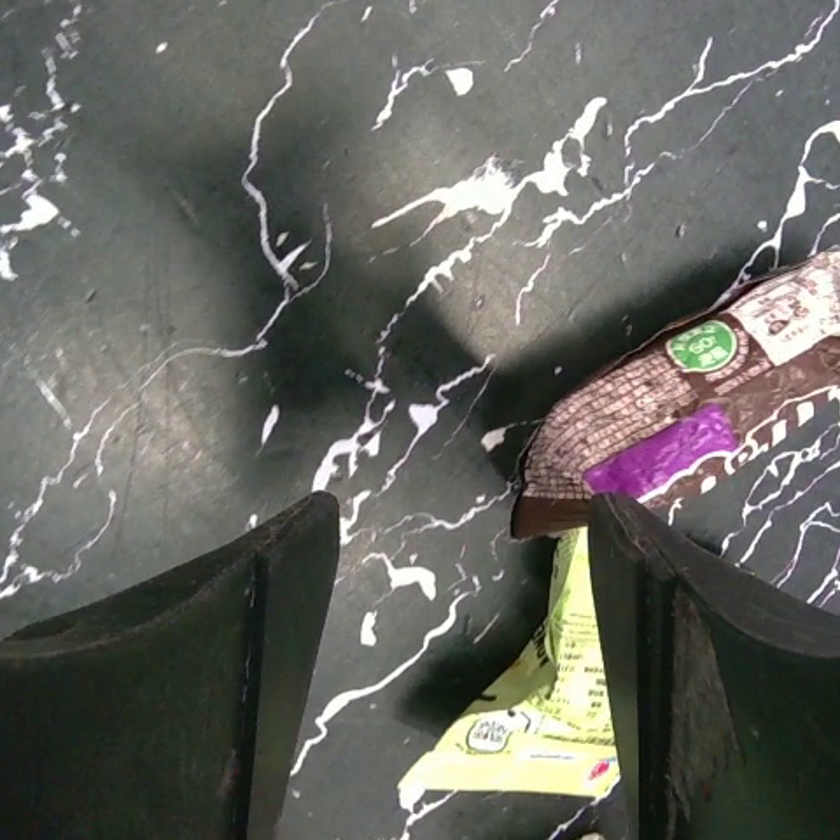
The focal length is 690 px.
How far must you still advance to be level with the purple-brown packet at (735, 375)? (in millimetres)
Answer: Around 31 millimetres forward.
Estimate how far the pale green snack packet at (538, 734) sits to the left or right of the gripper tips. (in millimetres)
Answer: Close to 19 millimetres right.
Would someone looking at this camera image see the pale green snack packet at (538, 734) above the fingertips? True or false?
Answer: False.
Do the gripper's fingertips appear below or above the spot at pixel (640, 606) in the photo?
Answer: The gripper's fingertips appear above the spot at pixel (640, 606) in the photo.
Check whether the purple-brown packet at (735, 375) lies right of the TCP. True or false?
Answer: true
